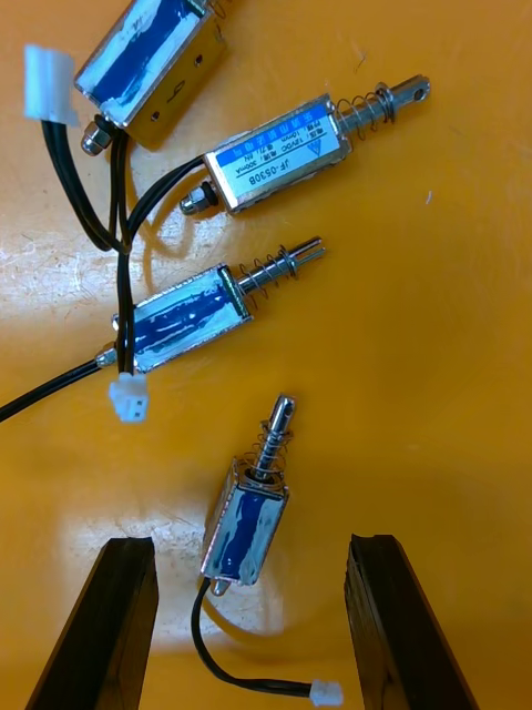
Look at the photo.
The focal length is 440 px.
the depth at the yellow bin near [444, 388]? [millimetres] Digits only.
122
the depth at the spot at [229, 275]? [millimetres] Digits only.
103
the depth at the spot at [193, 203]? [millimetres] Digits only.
102
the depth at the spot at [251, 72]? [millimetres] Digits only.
104
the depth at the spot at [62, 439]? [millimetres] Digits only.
125
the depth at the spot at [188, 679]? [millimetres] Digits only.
145
